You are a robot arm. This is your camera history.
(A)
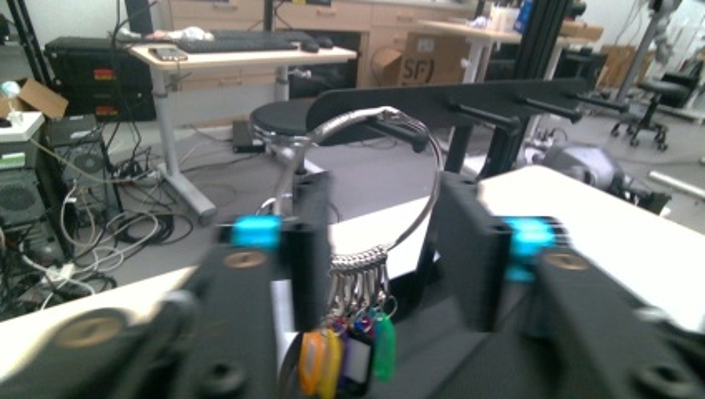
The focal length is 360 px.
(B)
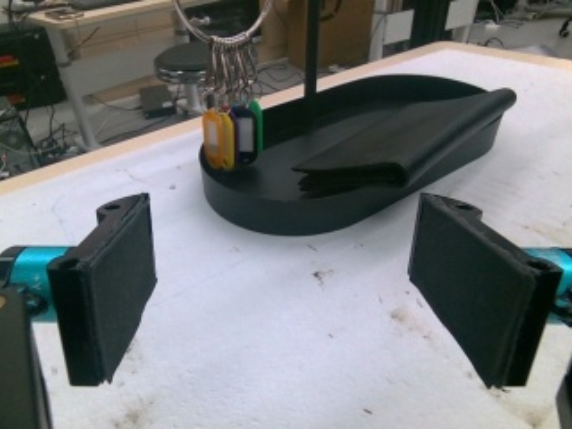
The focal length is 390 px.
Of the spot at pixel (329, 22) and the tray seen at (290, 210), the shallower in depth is the tray seen at (290, 210).
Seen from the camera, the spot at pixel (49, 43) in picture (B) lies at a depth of 6.9 feet.
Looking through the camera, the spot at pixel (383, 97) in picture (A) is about 0.6 feet away.
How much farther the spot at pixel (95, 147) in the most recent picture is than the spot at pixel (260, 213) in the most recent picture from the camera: 4.6 feet.
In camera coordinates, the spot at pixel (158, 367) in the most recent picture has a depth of 0.6 feet.
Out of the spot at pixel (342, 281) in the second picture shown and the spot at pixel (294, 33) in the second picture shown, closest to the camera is the spot at pixel (342, 281) in the second picture shown.
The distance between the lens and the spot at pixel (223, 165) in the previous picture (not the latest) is 6.2 feet.
